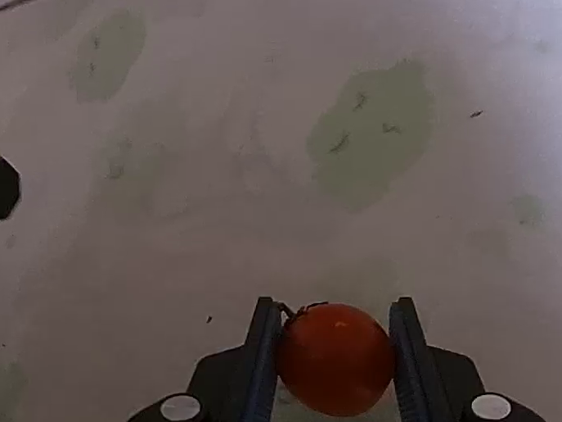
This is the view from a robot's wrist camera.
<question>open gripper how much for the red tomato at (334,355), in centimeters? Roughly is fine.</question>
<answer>In reality, the red tomato at (334,355) is 3 cm wide.</answer>
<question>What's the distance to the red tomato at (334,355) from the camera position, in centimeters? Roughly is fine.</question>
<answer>The distance from the camera to the red tomato at (334,355) is 11 cm.</answer>
